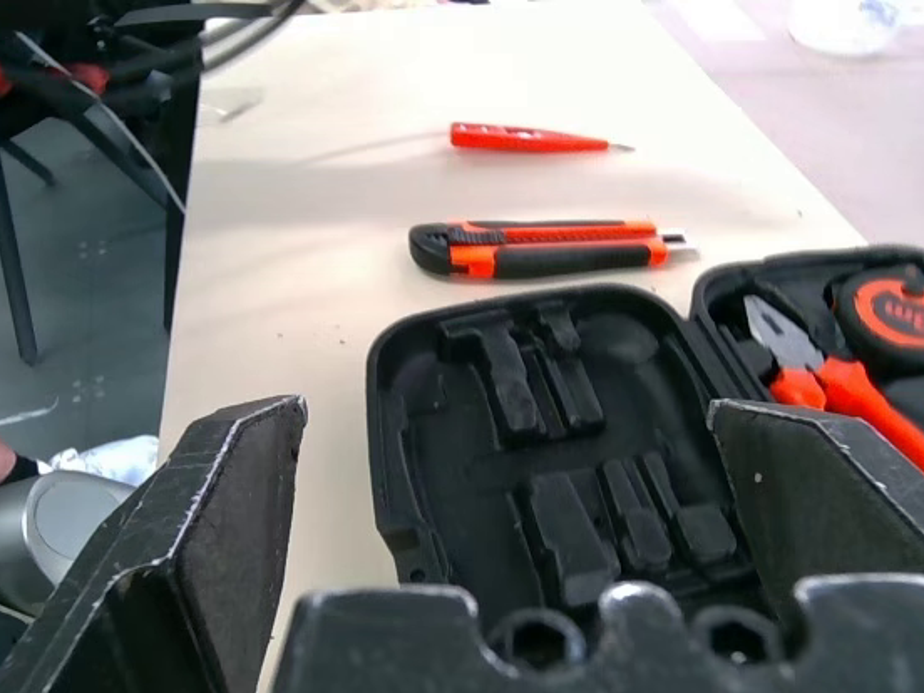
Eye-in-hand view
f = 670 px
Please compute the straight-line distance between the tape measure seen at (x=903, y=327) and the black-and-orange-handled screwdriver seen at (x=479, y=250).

19.7 cm

